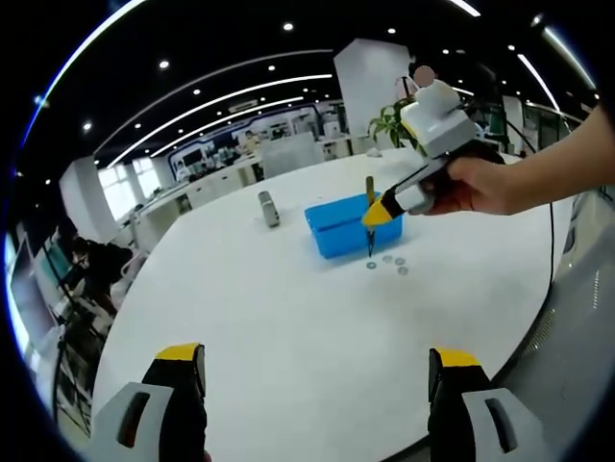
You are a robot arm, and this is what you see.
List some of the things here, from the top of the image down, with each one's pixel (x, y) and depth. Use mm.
1. green potted plant: [388, 121], 650 mm
2. gray metal object: [270, 213], 482 mm
3. blue plastic box: [337, 229], 318 mm

